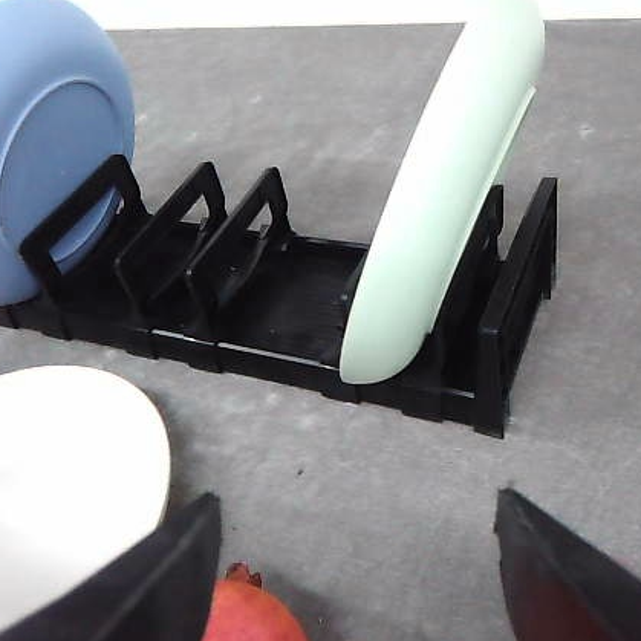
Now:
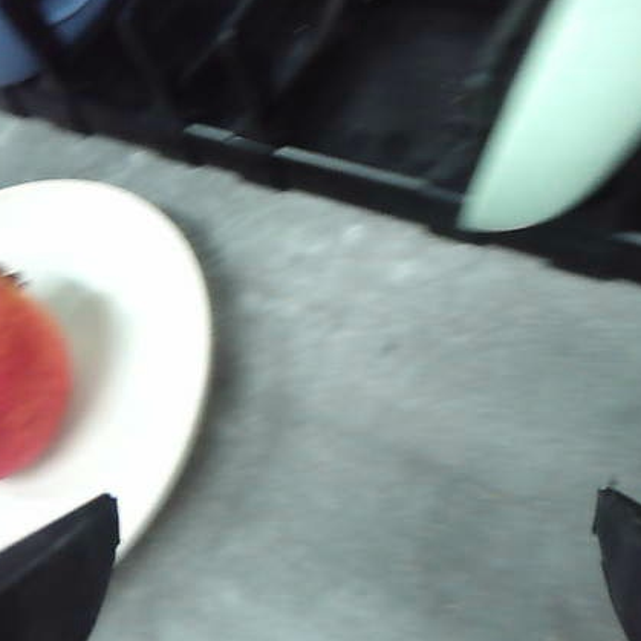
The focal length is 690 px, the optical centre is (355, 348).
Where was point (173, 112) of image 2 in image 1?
[143, 321]
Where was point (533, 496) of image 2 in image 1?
[398, 561]
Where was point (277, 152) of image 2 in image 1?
[219, 345]
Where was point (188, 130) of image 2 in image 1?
[154, 332]
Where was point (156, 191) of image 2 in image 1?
[127, 375]
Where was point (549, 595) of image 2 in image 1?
[410, 625]
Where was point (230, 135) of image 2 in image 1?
[182, 336]
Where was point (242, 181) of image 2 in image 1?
[190, 367]
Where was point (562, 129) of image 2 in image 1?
[382, 320]
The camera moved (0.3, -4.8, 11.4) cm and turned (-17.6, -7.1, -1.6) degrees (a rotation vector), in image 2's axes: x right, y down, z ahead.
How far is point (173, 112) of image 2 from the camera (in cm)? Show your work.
In image 1: (143, 321)
Lens distortion: small
Corrected for the turn = (143, 321) rotated by (17.6, 7.1, 1.6) degrees = (228, 98)
Disparity in x = 228 - 173 = 55 px
Pixels from centre = 228 - 355 = -127 px
Depth = (focal length * move right - pixels from centre * move ahead) / disparity = (690 * 0.3 - (-127) * 11.4) / 55 = (207 - (-1447.8)) / 55 = 1654.8 / 55 = 30.1 cm
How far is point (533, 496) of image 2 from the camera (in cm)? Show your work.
In image 1: (398, 561)
Lens distortion: small
Corrected for the turn = (398, 561) rotated by (17.6, 7.1, 1.6) degrees = (479, 346)
Disparity in y = 346 - 496 = -150 px
Pixels from centre = 346 - 348 = -2 px
Depth = (focal length * move down - pixels from centre * move ahead) / disparity = (690 * (-4.8) - (-2) * 11.4) / (-150) = (-3312 - (-22.8)) / (-150) = -3289.2 / (-150) = 21.9 cm
